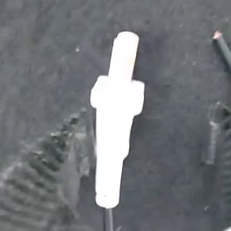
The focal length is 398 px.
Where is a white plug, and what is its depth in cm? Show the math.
Position in the image: (116, 115)
Endpoints: (108, 207), (121, 32)
Apparent size = √((121 - 108)² + (207 - 32)²) = 175 px
Physical size ≈ 5.4 cm
Depth = focal length × physical size / apparent size = 398 × 5.4 / 175 = 12.3 cm
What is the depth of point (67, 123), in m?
0.121
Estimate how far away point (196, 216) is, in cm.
14.3
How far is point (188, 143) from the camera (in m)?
0.137
